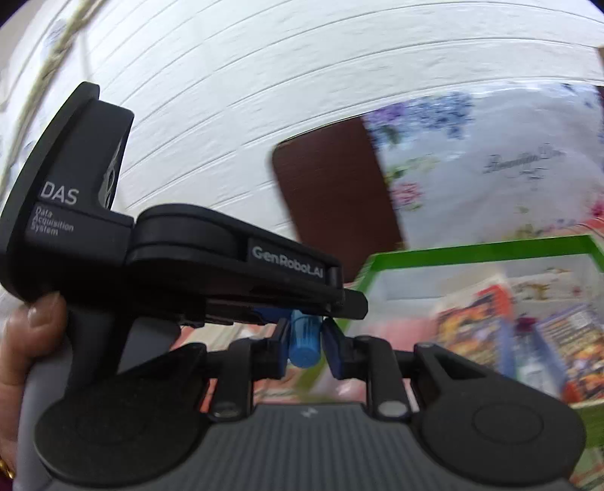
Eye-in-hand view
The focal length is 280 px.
Looking at pixel (539, 255) and pixel (530, 189), what sits nearer the lens is pixel (539, 255).
From where the picture was taken, pixel (223, 230) is about 8.0 cm away.
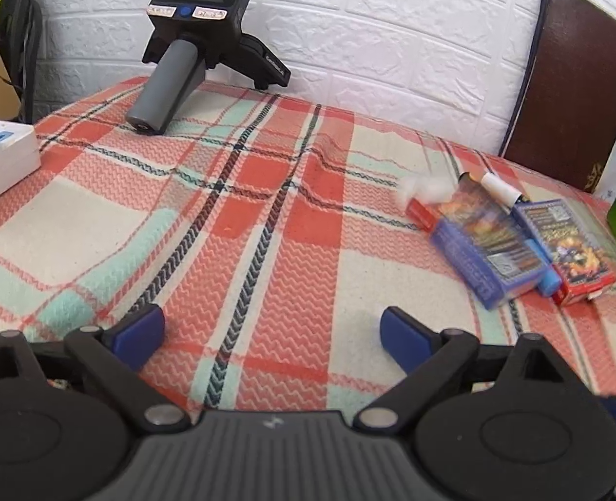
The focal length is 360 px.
Looking at pixel (175, 218) and pixel (270, 23), what sits nearer the lens is pixel (175, 218).
From where the picture was taken, pixel (346, 370) is about 13.9 cm away.
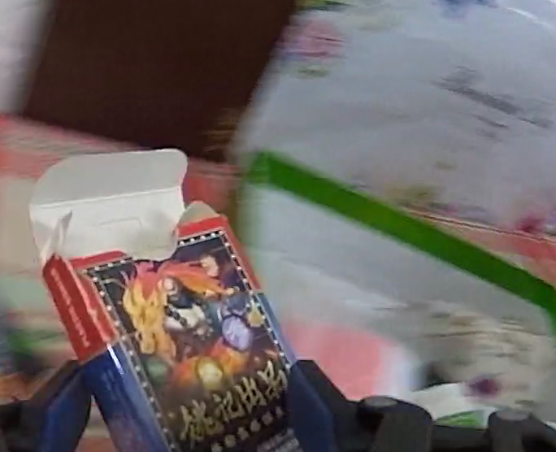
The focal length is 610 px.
Looking at pixel (526, 375) and pixel (193, 402), what sits nearer the lens is pixel (193, 402).
From where the picture was taken, pixel (452, 118) is about 52.6 cm away.
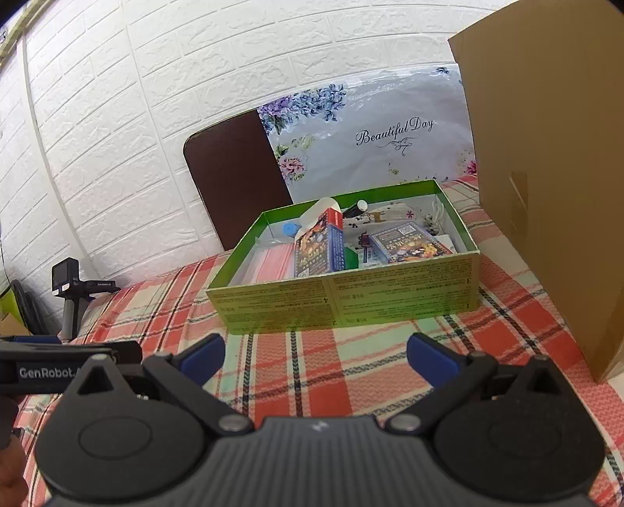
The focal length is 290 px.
Looking at pixel (173, 415) and pixel (269, 68), what sits nearer the lens is pixel (173, 415).
From where the picture was taken, pixel (176, 339) is about 34.9 cm away.
